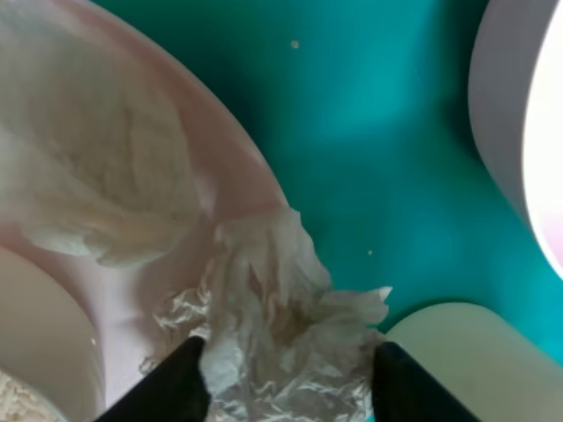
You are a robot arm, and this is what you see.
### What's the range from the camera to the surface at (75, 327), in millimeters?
115 mm.

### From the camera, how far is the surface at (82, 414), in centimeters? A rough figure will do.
10 cm.

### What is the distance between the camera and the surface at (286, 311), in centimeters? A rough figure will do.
9 cm.

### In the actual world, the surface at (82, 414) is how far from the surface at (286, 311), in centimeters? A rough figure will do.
5 cm.

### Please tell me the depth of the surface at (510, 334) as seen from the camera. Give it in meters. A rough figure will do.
0.14 m.

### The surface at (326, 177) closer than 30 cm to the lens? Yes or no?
Yes.

